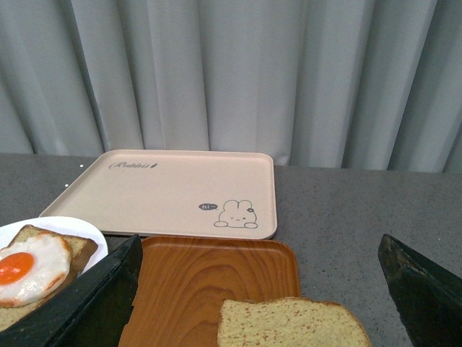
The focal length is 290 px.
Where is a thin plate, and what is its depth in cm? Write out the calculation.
Position in the image: (146, 193)
Edges: (66, 189), (274, 196)
Size in the image = √((274 − 66)² + (196 − 189)²) = 208 px
True size ≈ 38.2 cm
Distance = focal length × true size / size in the image = 290 × 38.2 / 208 = 53.3 cm
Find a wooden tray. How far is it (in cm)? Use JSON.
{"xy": [190, 274], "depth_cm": 37.2}
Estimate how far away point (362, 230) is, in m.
0.445
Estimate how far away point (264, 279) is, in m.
0.365
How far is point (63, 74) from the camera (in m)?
0.561
